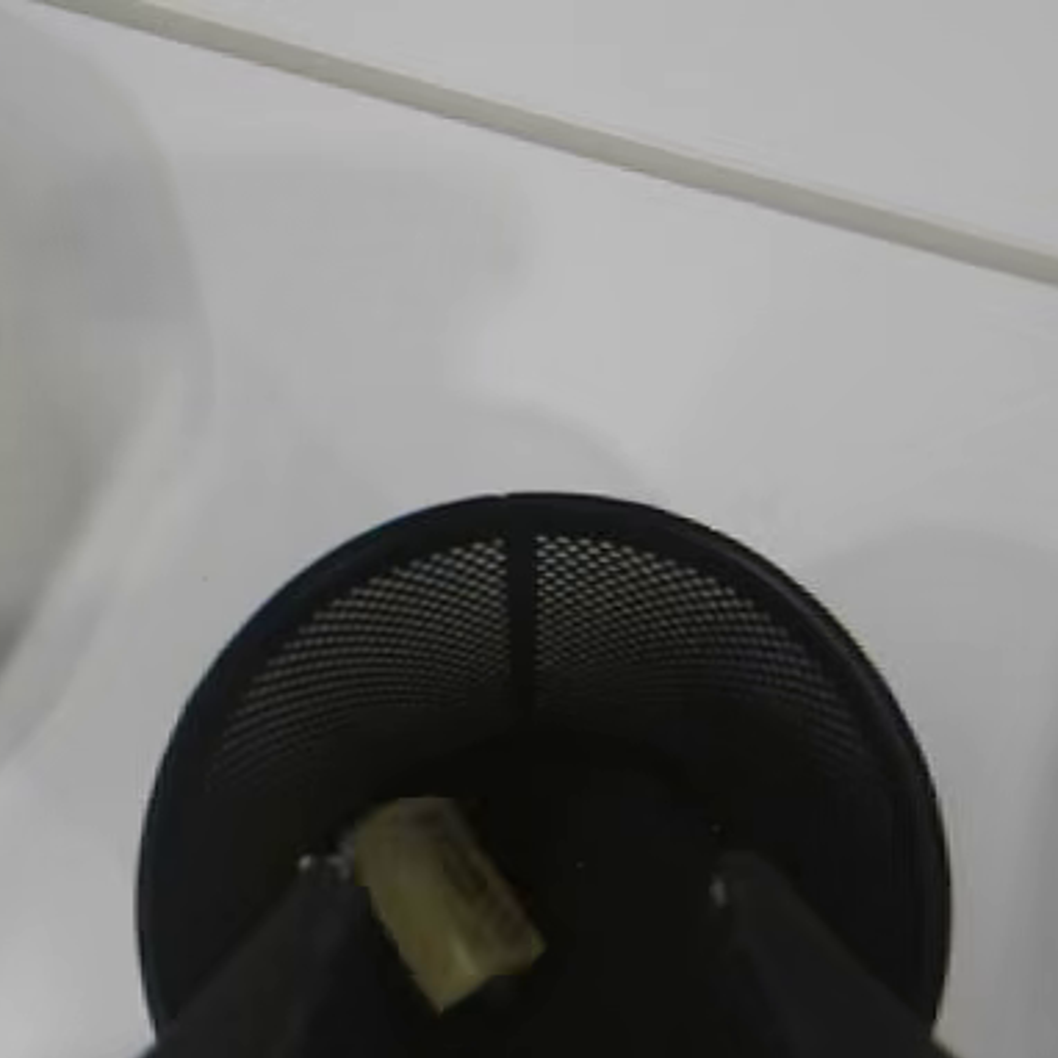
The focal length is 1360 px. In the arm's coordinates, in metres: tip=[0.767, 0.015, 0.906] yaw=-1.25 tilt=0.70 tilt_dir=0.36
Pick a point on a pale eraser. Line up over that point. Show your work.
Pale eraser: at (447, 895)
Spot straight below the gripper: (535, 938)
Error right in the image ≈ -0.015 m
Error up in the image ≈ 0.007 m
Image right, in the arm's axes = (cos(yaw), sin(yaw)) = (cos(-1.25), sin(-1.25)) = (0.315, -0.949)
Image up, in the arm's axes = (-sin(yaw), cos(yaw)) = (0.949, 0.315)
Move = error right · image right + error up · image up = -0.015 · (0.315, -0.949) + 0.007 · (0.949, 0.315) = (0.002, 0.016) m
Goal = tip + move = (0.767, 0.015) + (0.002, 0.016) = (0.769, 0.031) m
Distance to move = √(0.002² + 0.016²) = 0.016 m
Lined up to begin with (within 0.02 m)? 0.016 < 0.02, so yes
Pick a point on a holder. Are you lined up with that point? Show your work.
Holder: at (533, 538)
Spot straight below the gripper: (535, 938)
Error right in the image ≈ 0.001 m
Error up in the image ≈ 0.043 m
Image right, in the arm's axes = (cos(yaw), sin(yaw)) = (cos(-1.25), sin(-1.25)) = (0.315, -0.949)
Image up, in the arm's axes = (-sin(yaw), cos(yaw)) = (0.949, 0.315)
Move = error right · image right + error up · image up = 0.001 · (0.315, -0.949) + 0.043 · (0.949, 0.315) = (0.041, 0.013) m
Goal = tip + move = (0.767, 0.015) + (0.041, 0.013) = (0.808, 0.028) m
Distance to move = √(0.041² + 0.013²) = 0.043 m
Lined up (within 0.02 m)? 0.043 ≥ 0.02, so no
